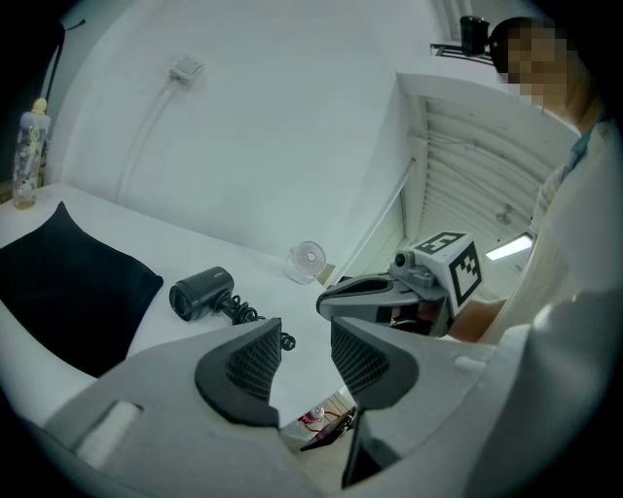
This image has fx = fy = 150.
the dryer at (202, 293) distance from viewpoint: 213 millimetres
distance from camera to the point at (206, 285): 228 millimetres
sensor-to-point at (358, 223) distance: 1510 millimetres
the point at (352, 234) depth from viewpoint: 1567 millimetres
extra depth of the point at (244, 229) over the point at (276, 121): 188 millimetres
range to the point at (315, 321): 449 millimetres
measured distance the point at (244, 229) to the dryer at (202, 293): 537 millimetres
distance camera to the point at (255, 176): 600 millimetres
